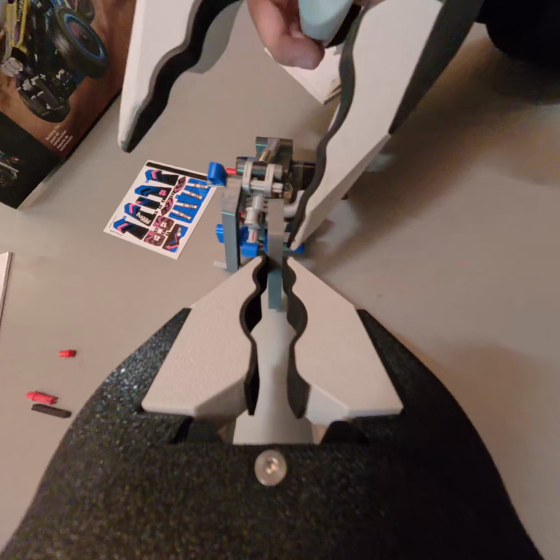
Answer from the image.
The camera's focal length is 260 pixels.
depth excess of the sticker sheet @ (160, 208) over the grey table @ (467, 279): 0.067 meters.
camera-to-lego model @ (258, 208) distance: 0.144 meters.
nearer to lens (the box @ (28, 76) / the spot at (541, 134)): The spot at (541, 134).
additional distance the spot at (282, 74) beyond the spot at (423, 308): 0.092 meters.
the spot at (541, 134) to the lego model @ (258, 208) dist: 0.193 meters.
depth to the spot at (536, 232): 0.159 meters.
